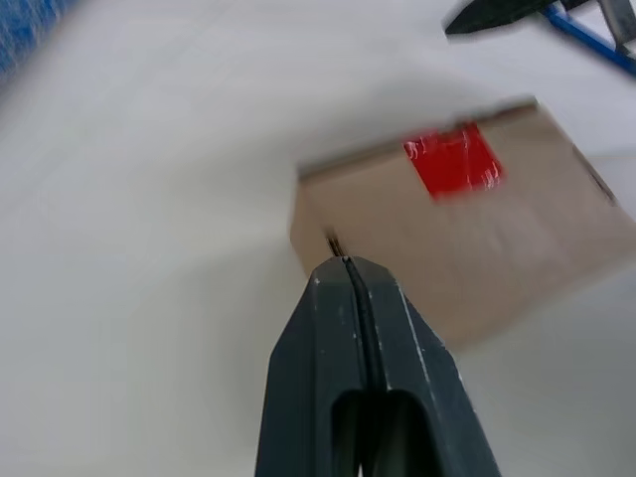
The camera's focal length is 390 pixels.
Which sits further from the lens, the box at x=467, y=229 or point x=416, y=319?
Answer:
That would be the box at x=467, y=229.
Which is further into the scene, point x=453, y=252 or point x=284, y=363?
Answer:
Looks like point x=453, y=252.
How far off is point x=328, y=345 from whoever took this picture?
Answer:
That's 6.1cm.
Find the distance between point x=468, y=252 and the box at x=467, y=229.
Answer:
It comes to 1.0cm.
Point x=328, y=345 from point x=494, y=164, distance?
Answer:
They're about 14.2cm apart.
How far does the camera sit from point x=468, y=252?
Answer:
Somewhere near 14.9cm.
In this image, is point x=440, y=366 over 10cm away from the camera? Write 1 for yes and 0 for no.
Answer:
0
